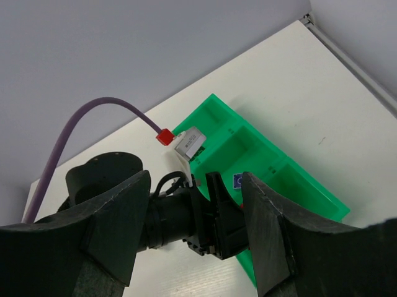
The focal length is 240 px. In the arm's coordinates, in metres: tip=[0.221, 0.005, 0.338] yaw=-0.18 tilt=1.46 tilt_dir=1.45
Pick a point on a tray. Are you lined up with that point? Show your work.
Tray: at (298, 185)
Spot straight below the gripper: (304, 253)
Offset right in the image ≈ 0.020 m (measured in the arm's xy plane; from this camera angle, the point appears left of the landing spot)
Offset up in the image ≈ 0.092 m
Image right, in the arm's axes = (cos(yaw), sin(yaw)) = (cos(-0.18), sin(-0.18)) = (0.984, -0.179)
Image up, in the arm's axes = (-sin(yaw), cos(yaw)) = (0.179, 0.984)
Move = offset right * image right + offset up * image up = 0.020 * (0.984, -0.179) + 0.092 * (0.179, 0.984) = (0.036, 0.087) m
Target = tip + move = (0.221, 0.005) + (0.036, 0.087) = (0.257, 0.092) m
Length of the move = sqrt(0.036^2 + 0.087^2) = 0.094 m
Lined up (within 0.02 m)? 0.094 >= 0.02, so no
